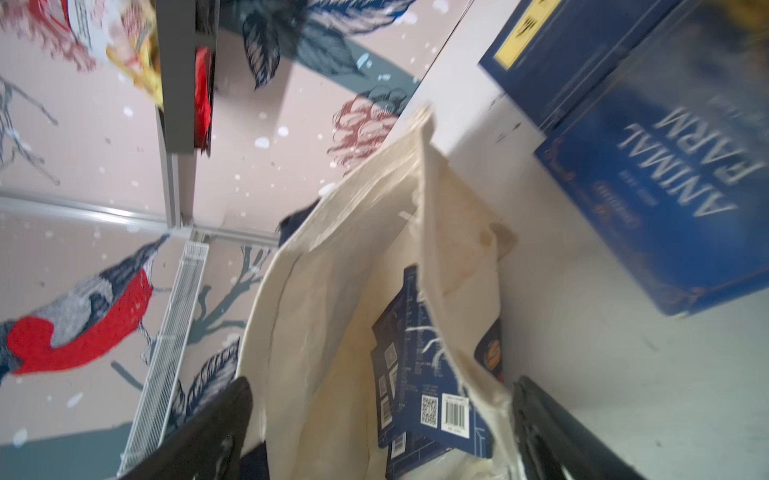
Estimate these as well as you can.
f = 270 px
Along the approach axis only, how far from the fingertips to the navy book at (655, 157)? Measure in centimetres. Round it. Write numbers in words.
eleven centimetres
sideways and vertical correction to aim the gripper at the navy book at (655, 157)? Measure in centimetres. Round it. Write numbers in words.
right seventeen centimetres and up five centimetres
